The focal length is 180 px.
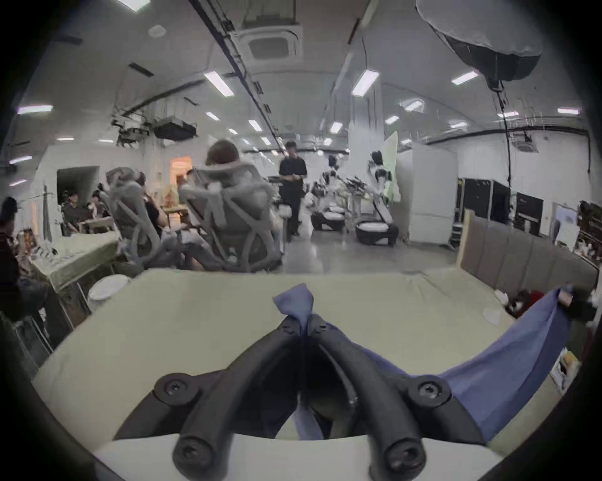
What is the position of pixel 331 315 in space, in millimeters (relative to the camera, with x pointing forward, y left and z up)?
(582, -103, -258)

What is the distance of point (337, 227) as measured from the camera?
3.571m

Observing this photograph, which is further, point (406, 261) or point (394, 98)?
point (394, 98)

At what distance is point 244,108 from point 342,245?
5.963m

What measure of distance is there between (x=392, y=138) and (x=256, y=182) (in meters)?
3.423

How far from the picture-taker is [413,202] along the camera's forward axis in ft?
8.456

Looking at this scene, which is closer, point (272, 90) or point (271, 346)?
point (271, 346)

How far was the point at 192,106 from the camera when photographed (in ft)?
14.284

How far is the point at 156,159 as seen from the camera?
475.4 centimetres

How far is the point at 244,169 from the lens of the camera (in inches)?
29.72

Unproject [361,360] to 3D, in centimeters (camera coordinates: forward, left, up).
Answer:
(6.4, -2.6, -5.2)

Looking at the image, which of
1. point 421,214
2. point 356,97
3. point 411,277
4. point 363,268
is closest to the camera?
point 411,277

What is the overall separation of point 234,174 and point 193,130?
21.977 feet

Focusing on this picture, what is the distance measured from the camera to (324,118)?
5.847 metres

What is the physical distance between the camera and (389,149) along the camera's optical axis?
124.08 inches

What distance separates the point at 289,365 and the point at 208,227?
1018 mm

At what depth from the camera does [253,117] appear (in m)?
5.596

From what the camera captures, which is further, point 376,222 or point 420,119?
point 420,119

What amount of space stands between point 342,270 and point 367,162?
14.092 feet

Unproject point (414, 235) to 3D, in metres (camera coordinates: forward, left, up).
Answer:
(2.730, -1.975, 0.095)

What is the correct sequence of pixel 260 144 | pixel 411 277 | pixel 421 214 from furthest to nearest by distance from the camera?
pixel 260 144 → pixel 421 214 → pixel 411 277

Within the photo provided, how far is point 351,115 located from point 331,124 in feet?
4.364

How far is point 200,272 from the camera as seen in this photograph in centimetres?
83.3
